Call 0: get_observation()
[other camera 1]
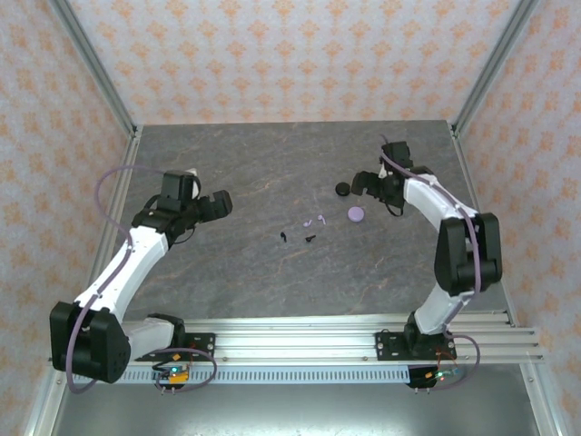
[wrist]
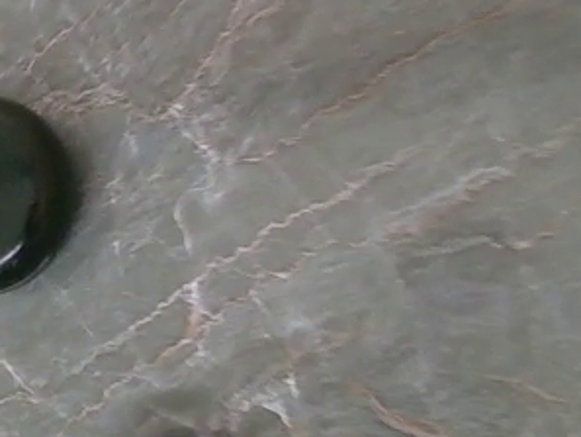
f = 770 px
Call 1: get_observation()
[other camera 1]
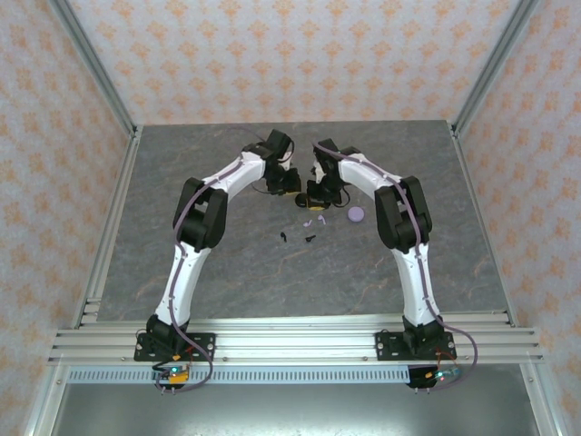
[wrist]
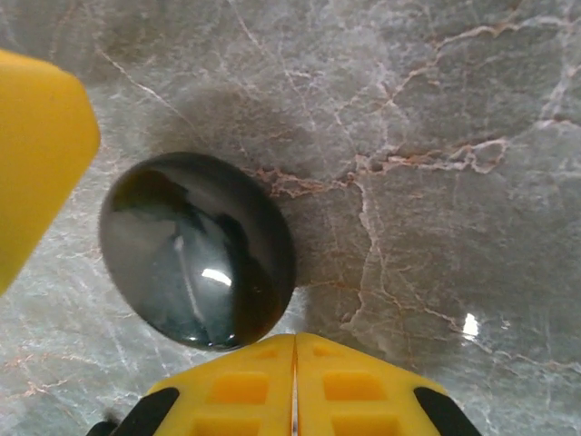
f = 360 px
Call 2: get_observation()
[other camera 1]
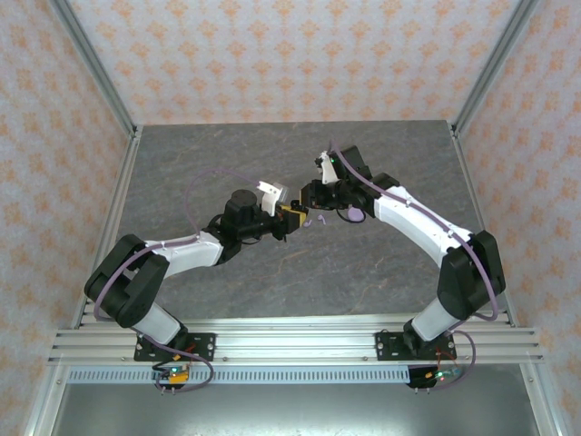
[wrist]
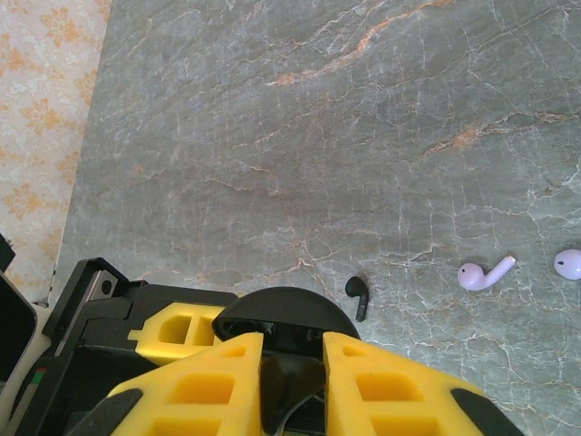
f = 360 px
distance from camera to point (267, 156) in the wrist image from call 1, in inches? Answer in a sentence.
Relative to the camera, point (267, 156) in the wrist image from call 1 sits at a depth of 3.2 inches.
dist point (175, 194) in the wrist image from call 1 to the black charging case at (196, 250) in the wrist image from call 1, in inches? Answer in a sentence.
The Euclidean distance from point (175, 194) in the wrist image from call 1 to the black charging case at (196, 250) in the wrist image from call 1 measures 0.5 inches.
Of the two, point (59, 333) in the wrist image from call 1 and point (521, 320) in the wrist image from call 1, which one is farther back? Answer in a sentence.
Between point (521, 320) in the wrist image from call 1 and point (59, 333) in the wrist image from call 1, the one that lies farther from the camera is point (59, 333) in the wrist image from call 1.
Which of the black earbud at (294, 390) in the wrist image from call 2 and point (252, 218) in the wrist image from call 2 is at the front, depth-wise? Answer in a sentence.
Depth-wise, of the black earbud at (294, 390) in the wrist image from call 2 and point (252, 218) in the wrist image from call 2, the nearer is the black earbud at (294, 390) in the wrist image from call 2.
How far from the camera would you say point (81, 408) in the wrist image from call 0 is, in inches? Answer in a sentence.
Along the camera's viewing axis, point (81, 408) in the wrist image from call 0 is 7.4 inches out.
